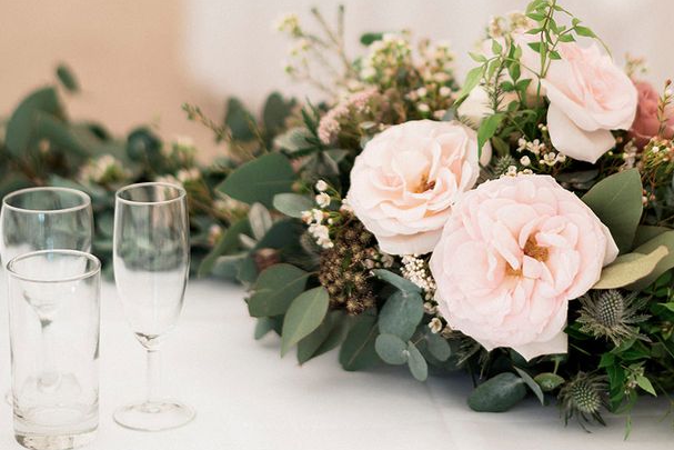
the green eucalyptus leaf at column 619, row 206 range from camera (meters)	1.2
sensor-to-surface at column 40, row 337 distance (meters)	1.2
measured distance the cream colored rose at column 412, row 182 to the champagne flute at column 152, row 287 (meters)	0.2
